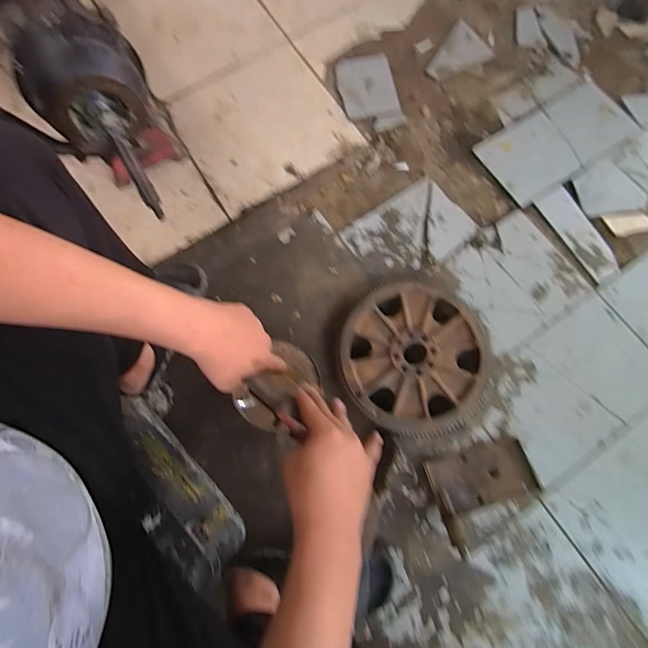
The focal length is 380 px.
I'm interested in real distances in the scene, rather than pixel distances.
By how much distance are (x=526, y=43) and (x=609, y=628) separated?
128.2 centimetres

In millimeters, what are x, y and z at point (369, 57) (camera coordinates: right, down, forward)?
(120, -701, 992)

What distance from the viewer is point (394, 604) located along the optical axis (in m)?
0.678

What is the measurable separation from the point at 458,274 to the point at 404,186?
0.813 feet

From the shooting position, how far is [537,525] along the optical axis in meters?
0.705

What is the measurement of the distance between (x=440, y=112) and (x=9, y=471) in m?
1.077

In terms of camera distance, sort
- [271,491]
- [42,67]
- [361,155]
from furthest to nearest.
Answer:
[361,155]
[271,491]
[42,67]

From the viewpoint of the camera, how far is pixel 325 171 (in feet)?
3.010

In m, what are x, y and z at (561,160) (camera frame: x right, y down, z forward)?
(0.555, -0.381, 0.880)

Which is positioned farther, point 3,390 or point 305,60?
point 305,60

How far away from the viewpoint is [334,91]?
973 mm

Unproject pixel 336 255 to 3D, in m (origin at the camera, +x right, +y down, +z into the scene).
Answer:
(0.027, -0.156, 0.859)

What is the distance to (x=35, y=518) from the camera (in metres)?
0.300

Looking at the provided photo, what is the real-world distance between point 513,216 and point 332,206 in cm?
41.7

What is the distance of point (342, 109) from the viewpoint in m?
0.957

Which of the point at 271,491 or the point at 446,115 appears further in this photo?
the point at 446,115

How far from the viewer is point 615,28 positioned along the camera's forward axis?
0.949m

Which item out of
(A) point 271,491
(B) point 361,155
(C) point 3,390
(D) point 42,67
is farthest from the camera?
(B) point 361,155

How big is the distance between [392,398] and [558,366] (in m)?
0.352

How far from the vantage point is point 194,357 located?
0.400 metres

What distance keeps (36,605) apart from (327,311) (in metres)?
0.636

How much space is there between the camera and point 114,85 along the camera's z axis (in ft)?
1.909

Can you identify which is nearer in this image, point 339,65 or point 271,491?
point 271,491
